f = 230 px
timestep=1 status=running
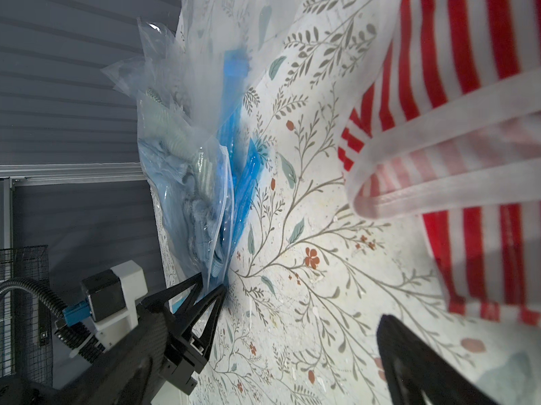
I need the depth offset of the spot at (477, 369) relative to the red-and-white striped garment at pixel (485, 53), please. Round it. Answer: ~2 cm
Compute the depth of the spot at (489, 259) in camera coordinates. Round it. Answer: ~8 cm
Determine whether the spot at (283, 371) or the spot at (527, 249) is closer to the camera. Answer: the spot at (527, 249)
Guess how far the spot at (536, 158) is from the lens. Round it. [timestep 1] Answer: ~7 cm
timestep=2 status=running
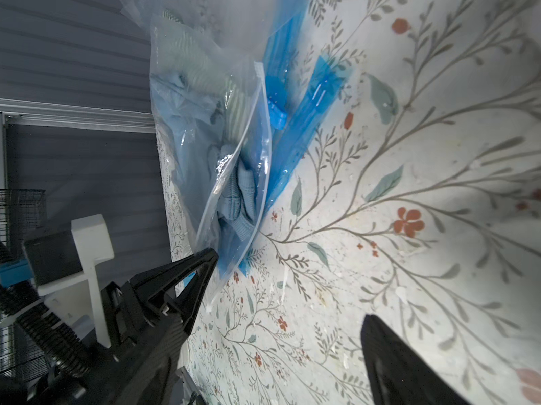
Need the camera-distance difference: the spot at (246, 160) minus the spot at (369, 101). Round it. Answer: ~9 cm
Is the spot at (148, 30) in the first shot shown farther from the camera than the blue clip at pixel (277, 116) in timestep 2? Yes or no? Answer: yes
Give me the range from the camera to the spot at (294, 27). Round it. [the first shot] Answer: ~16 cm
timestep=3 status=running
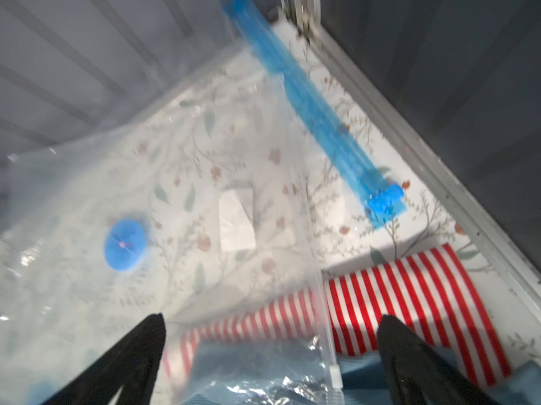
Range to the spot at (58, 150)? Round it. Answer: ~31 cm
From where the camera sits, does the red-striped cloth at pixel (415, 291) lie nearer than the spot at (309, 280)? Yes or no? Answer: yes
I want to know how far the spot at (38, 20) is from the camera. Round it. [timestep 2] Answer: ~41 cm
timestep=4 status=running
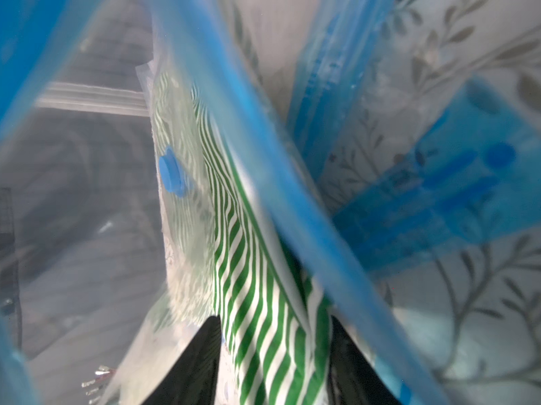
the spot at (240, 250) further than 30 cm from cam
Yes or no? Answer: no
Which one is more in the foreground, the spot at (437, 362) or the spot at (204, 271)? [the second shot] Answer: the spot at (437, 362)
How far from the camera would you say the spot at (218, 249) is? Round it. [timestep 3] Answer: ~24 cm
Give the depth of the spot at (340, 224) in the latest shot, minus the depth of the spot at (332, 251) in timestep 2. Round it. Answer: -7 cm
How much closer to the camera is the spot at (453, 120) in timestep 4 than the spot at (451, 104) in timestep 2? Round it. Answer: 4 cm
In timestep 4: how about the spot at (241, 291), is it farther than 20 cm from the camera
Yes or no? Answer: no
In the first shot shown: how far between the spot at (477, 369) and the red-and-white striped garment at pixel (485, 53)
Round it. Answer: ~12 cm
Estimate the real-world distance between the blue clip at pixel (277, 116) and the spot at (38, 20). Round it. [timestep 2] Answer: ~54 cm
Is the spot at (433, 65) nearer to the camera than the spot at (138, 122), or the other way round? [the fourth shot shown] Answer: the spot at (433, 65)
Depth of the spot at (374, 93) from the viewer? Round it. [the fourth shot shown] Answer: ~8 cm
